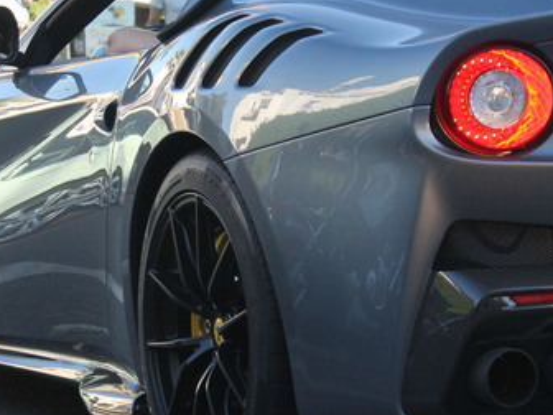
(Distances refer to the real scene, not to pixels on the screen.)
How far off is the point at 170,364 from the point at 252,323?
52 cm

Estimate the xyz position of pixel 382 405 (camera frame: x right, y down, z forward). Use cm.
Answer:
(19, 35, 333)

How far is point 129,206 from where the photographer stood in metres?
4.14

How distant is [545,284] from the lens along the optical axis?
313 centimetres

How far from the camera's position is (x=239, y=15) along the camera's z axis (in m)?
3.91

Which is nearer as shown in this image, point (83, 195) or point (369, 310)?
point (369, 310)

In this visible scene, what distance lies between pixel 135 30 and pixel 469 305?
1559mm

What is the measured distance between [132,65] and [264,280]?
2.90 feet

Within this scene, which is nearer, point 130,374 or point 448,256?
point 448,256

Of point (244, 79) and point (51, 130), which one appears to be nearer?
point (244, 79)

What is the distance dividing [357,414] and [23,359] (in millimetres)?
1619

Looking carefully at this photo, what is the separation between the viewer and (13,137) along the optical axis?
4.71 m

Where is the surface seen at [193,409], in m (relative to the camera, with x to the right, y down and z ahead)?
(-0.18, 0.43, 3.95)

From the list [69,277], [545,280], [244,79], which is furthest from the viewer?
[69,277]

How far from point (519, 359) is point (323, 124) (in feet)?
1.87

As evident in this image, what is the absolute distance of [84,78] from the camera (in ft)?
14.7

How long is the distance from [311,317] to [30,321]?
145cm

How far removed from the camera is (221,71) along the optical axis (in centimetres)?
380

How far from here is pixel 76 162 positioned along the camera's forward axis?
439cm

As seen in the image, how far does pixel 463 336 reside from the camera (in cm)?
316

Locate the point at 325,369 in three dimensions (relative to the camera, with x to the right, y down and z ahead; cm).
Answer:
(9, 30, 345)

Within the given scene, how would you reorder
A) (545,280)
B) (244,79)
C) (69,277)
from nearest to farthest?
(545,280), (244,79), (69,277)

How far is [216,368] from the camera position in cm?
390
